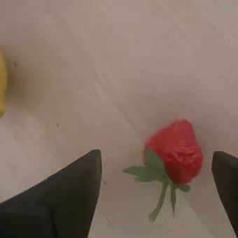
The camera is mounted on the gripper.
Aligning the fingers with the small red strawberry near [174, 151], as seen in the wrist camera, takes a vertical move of 5 millimeters up.
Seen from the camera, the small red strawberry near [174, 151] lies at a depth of 111 millimeters.
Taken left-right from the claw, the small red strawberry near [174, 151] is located 6 millimeters right.
